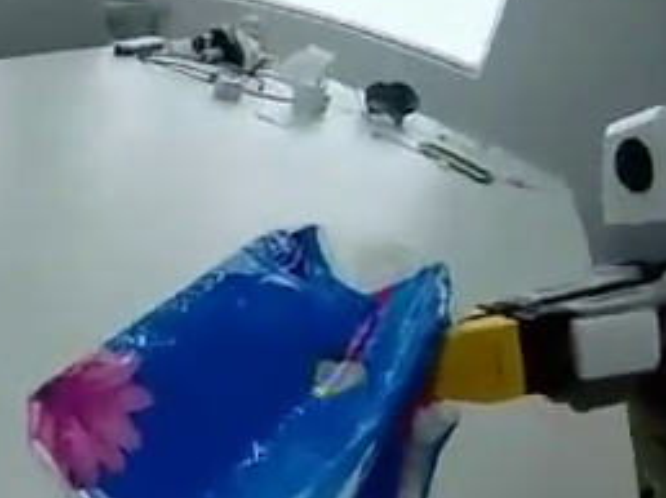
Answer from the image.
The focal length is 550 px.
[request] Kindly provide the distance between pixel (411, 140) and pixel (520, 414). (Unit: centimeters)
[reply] 79.4cm
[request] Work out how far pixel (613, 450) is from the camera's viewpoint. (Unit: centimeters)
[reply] 39.3cm
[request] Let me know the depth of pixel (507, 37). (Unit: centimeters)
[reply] 179.7cm
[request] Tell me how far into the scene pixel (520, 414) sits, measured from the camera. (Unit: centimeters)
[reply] 39.3cm
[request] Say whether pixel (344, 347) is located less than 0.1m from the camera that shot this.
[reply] No
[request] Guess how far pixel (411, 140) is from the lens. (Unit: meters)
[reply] 1.108m
